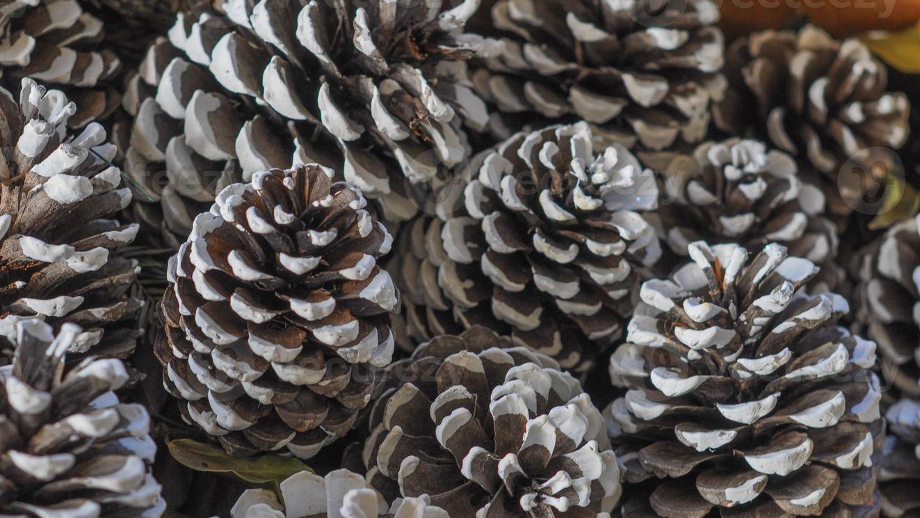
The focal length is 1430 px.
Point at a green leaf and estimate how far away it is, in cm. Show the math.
Location: (235, 465)
Edges: (168, 450), (313, 472)
Span in the image = sqrt((313 - 168)^2 + (472 - 450)^2) = 147 px
Physical span: about 3.1 cm
Depth = focal length * physical span / span in the image = 1430 * 3.1 / 147 = 30.2 cm
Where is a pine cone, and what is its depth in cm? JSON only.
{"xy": [745, 429], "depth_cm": 30.9}
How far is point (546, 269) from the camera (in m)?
0.324
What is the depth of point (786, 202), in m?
0.358
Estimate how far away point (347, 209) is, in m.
0.287
